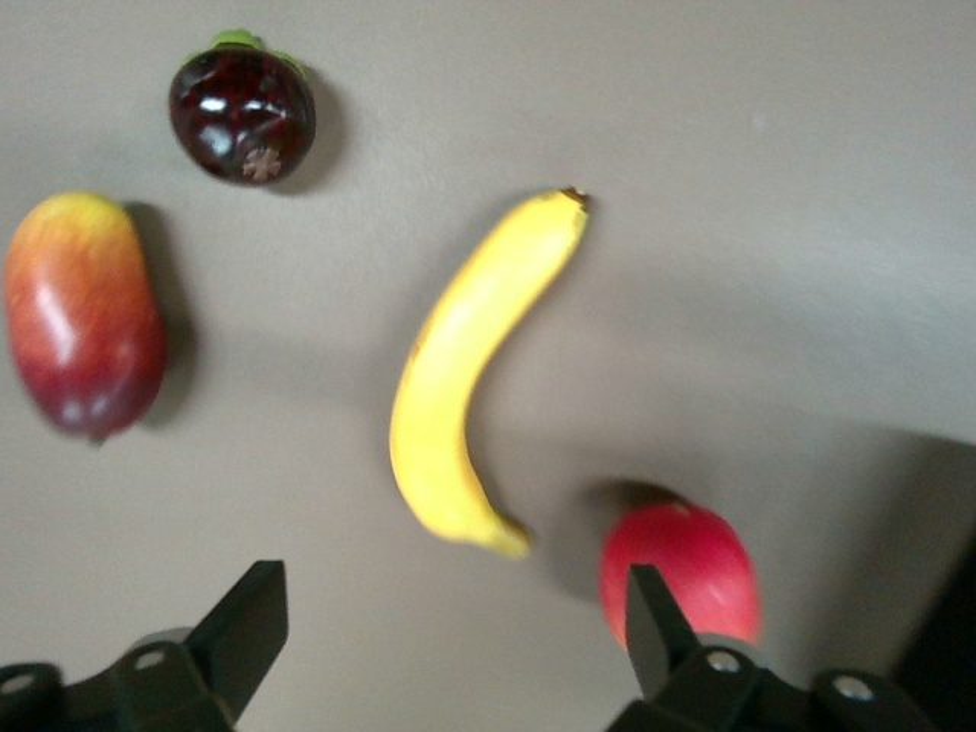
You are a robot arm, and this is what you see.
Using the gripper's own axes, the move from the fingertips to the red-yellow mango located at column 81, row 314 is 178 millimeters left, 79 millimeters up and 111 millimeters forward.
